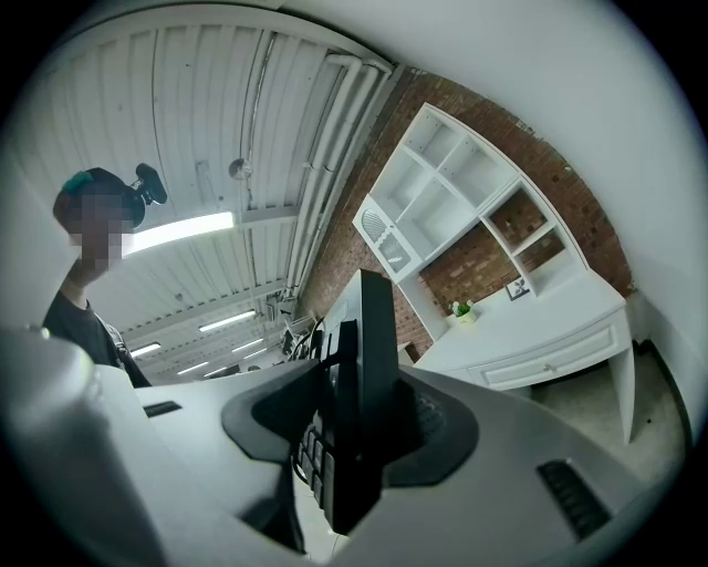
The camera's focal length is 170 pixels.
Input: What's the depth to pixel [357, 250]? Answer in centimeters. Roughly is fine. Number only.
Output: 196
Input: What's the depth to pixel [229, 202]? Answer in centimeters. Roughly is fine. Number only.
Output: 154
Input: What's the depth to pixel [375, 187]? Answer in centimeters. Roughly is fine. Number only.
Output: 112
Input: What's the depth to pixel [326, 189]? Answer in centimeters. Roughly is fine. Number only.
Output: 169
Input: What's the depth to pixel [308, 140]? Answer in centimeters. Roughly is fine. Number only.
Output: 143
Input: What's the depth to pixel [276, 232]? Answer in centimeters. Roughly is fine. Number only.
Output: 238
